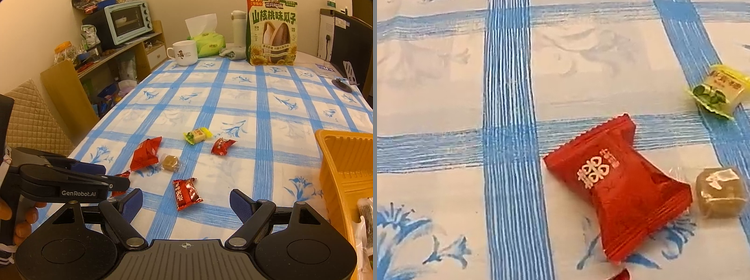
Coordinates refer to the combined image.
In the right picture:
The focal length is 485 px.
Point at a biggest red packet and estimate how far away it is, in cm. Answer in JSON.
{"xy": [618, 184], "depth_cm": 20.3}
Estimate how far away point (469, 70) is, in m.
0.270
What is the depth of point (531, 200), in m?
0.221
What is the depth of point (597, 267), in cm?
20.4
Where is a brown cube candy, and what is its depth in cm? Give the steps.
Location: (719, 194)
Endpoints: (719, 167), (721, 218)
Apparent span = √((721 − 719)² + (218 − 167)²) = 51 px
True span ≈ 2.4 cm
Depth = focal length × true span ÷ apparent span = 485 × 2.4 ÷ 51 = 22.8 cm
